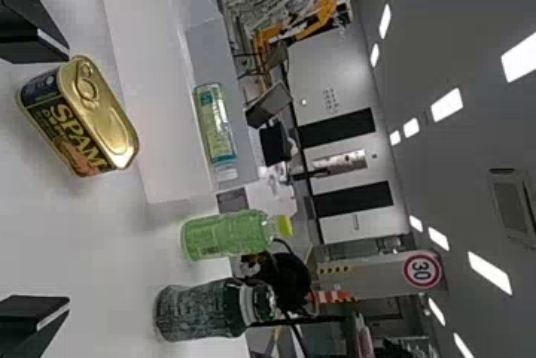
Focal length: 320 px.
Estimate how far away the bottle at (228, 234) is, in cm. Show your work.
Physical size ~ 15.4 cm
Endpoints: (182, 241), (290, 226)
Size in the image = sqrt((290 - 182)**2 + (241 - 226)**2) = 109 px
Depth = focal length * physical size / size in the image = 320 * 15.4 / 109 = 45.2 cm
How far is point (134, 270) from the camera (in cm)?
35.3
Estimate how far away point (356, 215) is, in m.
8.788
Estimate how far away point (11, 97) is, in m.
0.256
